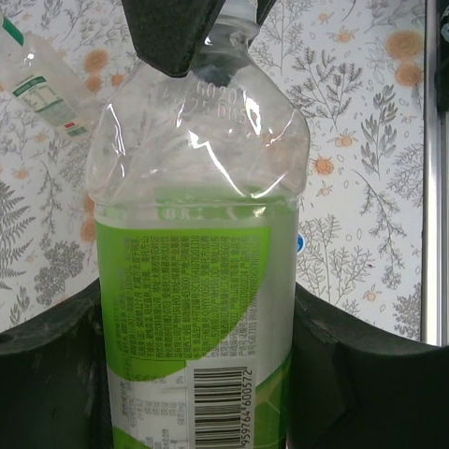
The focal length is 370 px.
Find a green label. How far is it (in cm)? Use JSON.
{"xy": [179, 287], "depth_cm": 8.1}
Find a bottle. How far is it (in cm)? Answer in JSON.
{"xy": [197, 161], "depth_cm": 8.0}
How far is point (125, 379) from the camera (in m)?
0.088
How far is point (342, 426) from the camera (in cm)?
6.8
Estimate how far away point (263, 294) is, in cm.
8.3
